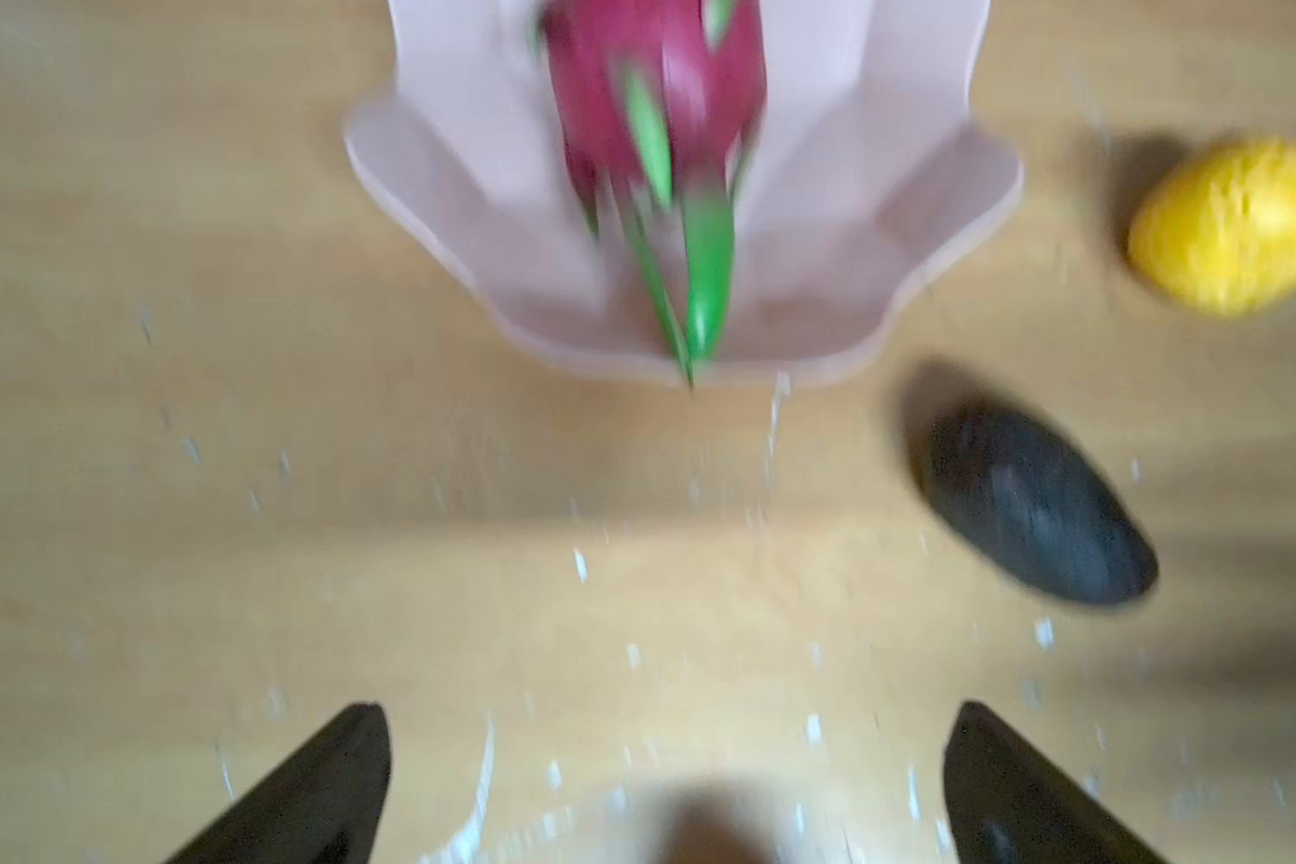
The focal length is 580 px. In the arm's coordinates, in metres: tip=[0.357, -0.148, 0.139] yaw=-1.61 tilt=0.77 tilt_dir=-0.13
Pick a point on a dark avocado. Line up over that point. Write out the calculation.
Dark avocado: at (1012, 488)
Spot straight below the gripper: (615, 651)
Gap right in the picture ≈ 0.134 m
Gap up in the picture ≈ 0.051 m
Picture right, in the arm's axes = (cos(yaw), sin(yaw)) = (cos(-1.61), sin(-1.61)) = (-0.039, -0.999)
Picture up, in the arm's axes = (-sin(yaw), cos(yaw)) = (0.999, -0.039)
Move = gap right · picture right + gap up · picture up = 0.134 · (-0.039, -0.999) + 0.051 · (0.999, -0.039) = (0.046, -0.136) m
Target = tip + move = (0.357, -0.148) + (0.046, -0.136) = (0.403, -0.284) m
Distance to move = √(0.046² + (-0.136)²) = 0.144 m
Lined up before moving (within 0.02 m)? 0.144 ≥ 0.02, so no
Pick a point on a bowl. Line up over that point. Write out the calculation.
Bowl: at (881, 184)
Spot straight below the gripper: (615, 651)
Gap right in the picture ≈ 0.101 m
Gap up in the picture ≈ 0.164 m
Picture right, in the arm's axes = (cos(yaw), sin(yaw)) = (cos(-1.61), sin(-1.61)) = (-0.039, -0.999)
Picture up, in the arm's axes = (-sin(yaw), cos(yaw)) = (0.999, -0.039)
Move = gap right · picture right + gap up · picture up = 0.101 · (-0.039, -0.999) + 0.164 · (0.999, -0.039) = (0.160, -0.107) m
Target = tip + move = (0.357, -0.148) + (0.160, -0.107) = (0.517, -0.255) m
Distance to move = √(0.160² + (-0.107)²) = 0.192 m
Lined up before moving (within 0.02 m)? 0.192 ≥ 0.02, so no
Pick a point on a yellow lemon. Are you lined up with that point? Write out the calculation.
Yellow lemon: at (1241, 227)
Spot straight below the gripper: (615, 651)
Gap right in the picture ≈ 0.241 m
Gap up in the picture ≈ 0.149 m
Picture right, in the arm's axes = (cos(yaw), sin(yaw)) = (cos(-1.61), sin(-1.61)) = (-0.039, -0.999)
Picture up, in the arm's axes = (-sin(yaw), cos(yaw)) = (0.999, -0.039)
Move = gap right · picture right + gap up · picture up = 0.241 · (-0.039, -0.999) + 0.149 · (0.999, -0.039) = (0.139, -0.247) m
Target = tip + move = (0.357, -0.148) + (0.139, -0.247) = (0.496, -0.395) m
Distance to move = √(0.139² + (-0.247)²) = 0.283 m
Lined up (within 0.02 m)? 0.283 ≥ 0.02, so no
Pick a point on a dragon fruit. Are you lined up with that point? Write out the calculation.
Dragon fruit: at (653, 38)
Spot straight below the gripper: (615, 651)
Gap right in the picture ≈ 0.005 m
Gap up in the picture ≈ 0.173 m
Picture right, in the arm's axes = (cos(yaw), sin(yaw)) = (cos(-1.61), sin(-1.61)) = (-0.039, -0.999)
Picture up, in the arm's axes = (-sin(yaw), cos(yaw)) = (0.999, -0.039)
Move = gap right · picture right + gap up · picture up = 0.005 · (-0.039, -0.999) + 0.173 · (0.999, -0.039) = (0.173, -0.012) m
Target = tip + move = (0.357, -0.148) + (0.173, -0.012) = (0.530, -0.160) m
Distance to move = √(0.173² + (-0.012)²) = 0.173 m
Lined up (within 0.02 m)? 0.173 ≥ 0.02, so no
